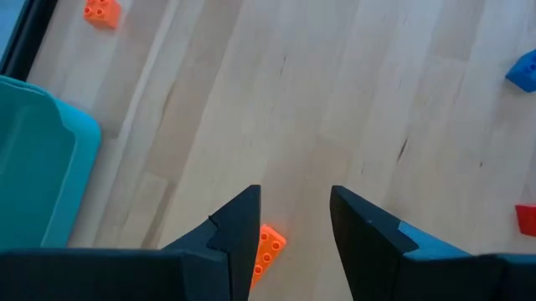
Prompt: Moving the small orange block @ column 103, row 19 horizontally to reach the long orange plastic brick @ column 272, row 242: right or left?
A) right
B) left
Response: A

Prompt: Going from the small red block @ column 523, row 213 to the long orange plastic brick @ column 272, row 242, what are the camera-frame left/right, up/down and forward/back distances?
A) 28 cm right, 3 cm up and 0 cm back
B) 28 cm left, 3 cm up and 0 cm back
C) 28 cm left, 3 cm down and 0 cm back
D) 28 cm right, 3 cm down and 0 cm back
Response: C

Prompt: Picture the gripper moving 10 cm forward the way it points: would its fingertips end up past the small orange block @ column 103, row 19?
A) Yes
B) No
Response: B

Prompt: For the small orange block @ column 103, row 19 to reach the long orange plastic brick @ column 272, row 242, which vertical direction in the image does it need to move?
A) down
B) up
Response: A

